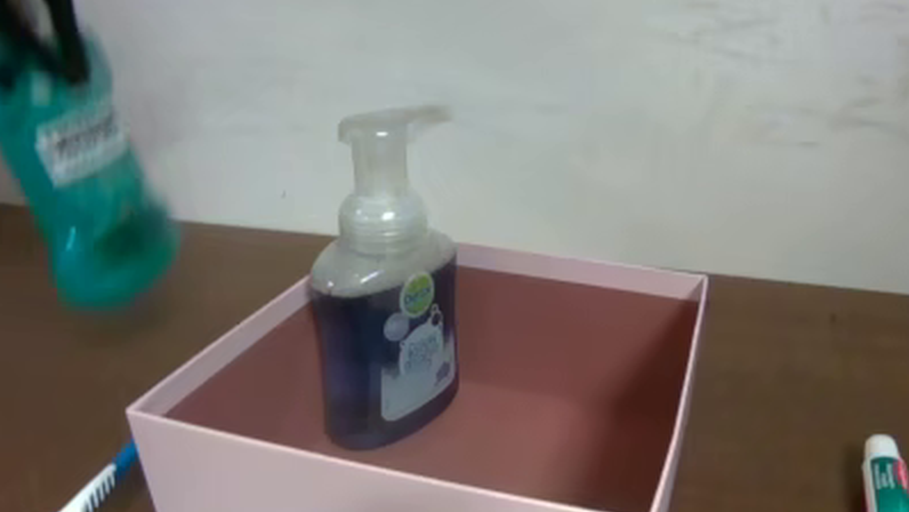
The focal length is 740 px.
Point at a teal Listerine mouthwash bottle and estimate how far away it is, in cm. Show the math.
Location: (49, 117)
Edge pixels: (18, 51), (138, 292)
Size in the image = sqrt((138 - 18)^2 + (292 - 51)^2) = 269 px
Physical size: about 13.4 cm
Distance from the camera = focal length * physical size / size in the image = 740 * 13.4 / 269 = 36.9 cm
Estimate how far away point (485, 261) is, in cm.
41.2
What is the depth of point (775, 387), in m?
0.471
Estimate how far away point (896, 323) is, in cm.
55.7
